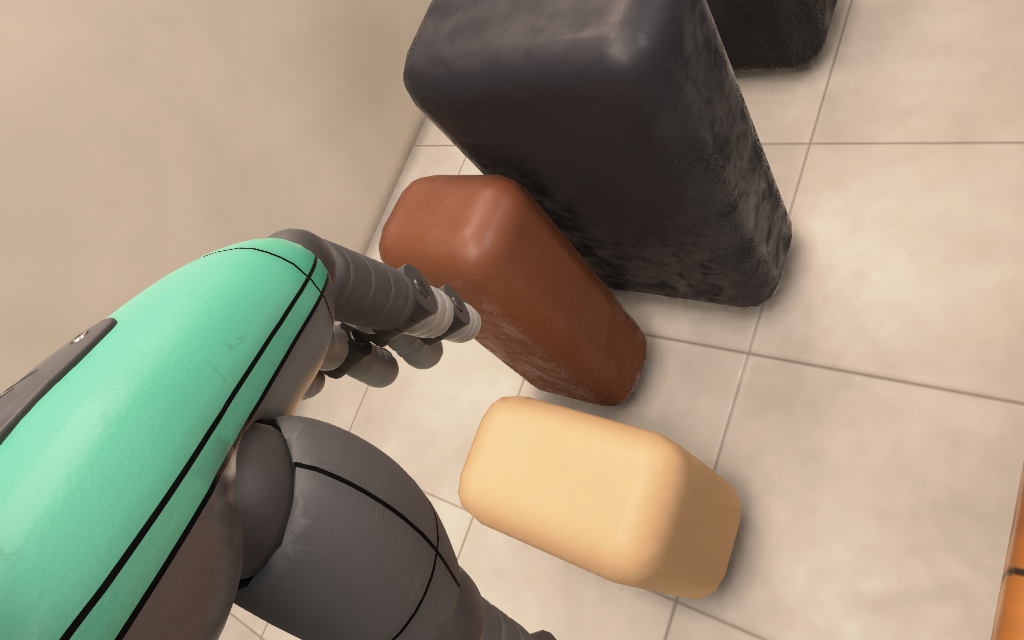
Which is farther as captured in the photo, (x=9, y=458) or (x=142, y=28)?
(x=142, y=28)

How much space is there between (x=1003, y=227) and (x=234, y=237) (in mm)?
1377

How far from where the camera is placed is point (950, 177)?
40.57 inches

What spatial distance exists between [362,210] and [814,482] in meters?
1.193

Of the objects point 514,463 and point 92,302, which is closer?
point 514,463

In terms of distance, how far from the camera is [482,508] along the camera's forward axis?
0.847m

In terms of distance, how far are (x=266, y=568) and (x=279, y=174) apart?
1.511 m

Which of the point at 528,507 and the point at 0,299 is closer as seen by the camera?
the point at 528,507

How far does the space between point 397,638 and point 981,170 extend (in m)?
1.194

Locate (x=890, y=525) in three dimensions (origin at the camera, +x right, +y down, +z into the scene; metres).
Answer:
(0.507, 0.275, 0.895)

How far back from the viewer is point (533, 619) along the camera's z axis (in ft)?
3.608

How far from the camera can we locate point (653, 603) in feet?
3.321

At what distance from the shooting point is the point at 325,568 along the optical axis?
94 mm

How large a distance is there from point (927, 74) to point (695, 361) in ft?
2.015

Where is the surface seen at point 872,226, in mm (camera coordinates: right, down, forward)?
(574, -149, 1063)

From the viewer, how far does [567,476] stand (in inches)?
31.15

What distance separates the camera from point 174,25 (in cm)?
126.0

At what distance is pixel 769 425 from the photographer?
1.026 metres

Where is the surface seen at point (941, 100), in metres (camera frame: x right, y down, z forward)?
(0.698, -0.356, 1.085)

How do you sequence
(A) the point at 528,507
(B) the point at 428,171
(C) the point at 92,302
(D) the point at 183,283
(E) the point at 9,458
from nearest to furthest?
(E) the point at 9,458
(D) the point at 183,283
(A) the point at 528,507
(C) the point at 92,302
(B) the point at 428,171

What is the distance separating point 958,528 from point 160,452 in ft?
3.349

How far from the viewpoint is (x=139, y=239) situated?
1.269 metres

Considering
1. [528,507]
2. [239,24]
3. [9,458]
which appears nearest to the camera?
[9,458]
